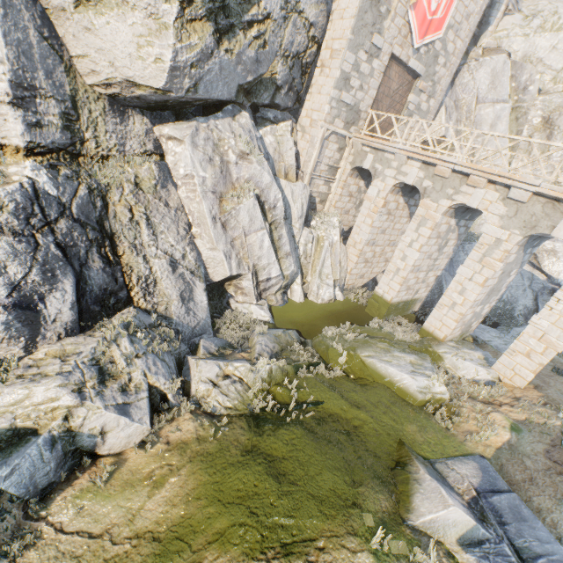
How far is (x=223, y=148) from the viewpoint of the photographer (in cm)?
1155

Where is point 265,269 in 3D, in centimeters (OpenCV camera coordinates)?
(-75, -55, 1300)

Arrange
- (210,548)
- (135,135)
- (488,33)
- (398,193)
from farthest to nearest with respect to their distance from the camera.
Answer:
(488,33)
(398,193)
(135,135)
(210,548)

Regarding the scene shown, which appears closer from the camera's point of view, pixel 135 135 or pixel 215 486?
pixel 215 486

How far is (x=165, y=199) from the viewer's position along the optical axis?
10.5 metres

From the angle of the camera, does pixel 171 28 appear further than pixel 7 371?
Yes

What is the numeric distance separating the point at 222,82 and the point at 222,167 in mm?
3005

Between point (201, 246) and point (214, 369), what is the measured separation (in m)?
4.97

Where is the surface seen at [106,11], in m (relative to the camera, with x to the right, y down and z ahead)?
(-5.24, -8.05, 8.41)

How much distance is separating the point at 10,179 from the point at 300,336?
34.9 ft

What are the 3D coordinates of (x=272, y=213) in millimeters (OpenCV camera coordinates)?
(-422, -3112, 12852)

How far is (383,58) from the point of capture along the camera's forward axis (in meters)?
14.2

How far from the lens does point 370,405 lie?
28.1 feet

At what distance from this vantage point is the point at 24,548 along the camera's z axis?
4.93 meters

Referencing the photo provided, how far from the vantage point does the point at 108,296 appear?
8500 millimetres

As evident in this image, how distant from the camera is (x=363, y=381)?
31.6ft

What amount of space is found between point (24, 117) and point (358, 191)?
1551cm

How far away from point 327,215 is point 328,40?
8.40m

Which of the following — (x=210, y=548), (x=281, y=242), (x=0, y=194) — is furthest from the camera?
(x=281, y=242)

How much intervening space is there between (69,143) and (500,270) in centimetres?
1596

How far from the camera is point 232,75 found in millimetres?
10852

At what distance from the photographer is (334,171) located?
16453mm

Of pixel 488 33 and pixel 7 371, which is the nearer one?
pixel 7 371
